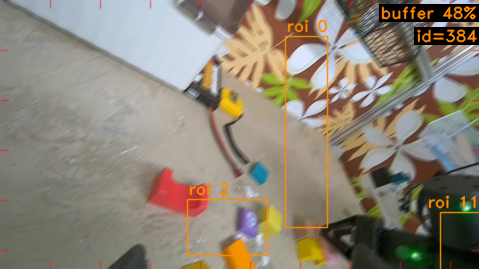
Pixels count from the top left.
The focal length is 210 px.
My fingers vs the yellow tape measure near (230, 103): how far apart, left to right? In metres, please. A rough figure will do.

left by 0.03

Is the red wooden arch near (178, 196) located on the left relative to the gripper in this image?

yes

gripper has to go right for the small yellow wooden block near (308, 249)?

yes

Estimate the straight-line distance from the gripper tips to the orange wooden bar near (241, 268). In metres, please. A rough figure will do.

0.19

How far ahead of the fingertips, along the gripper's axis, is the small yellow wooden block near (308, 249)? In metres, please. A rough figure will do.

0.17

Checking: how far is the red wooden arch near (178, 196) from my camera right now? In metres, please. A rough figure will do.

0.25

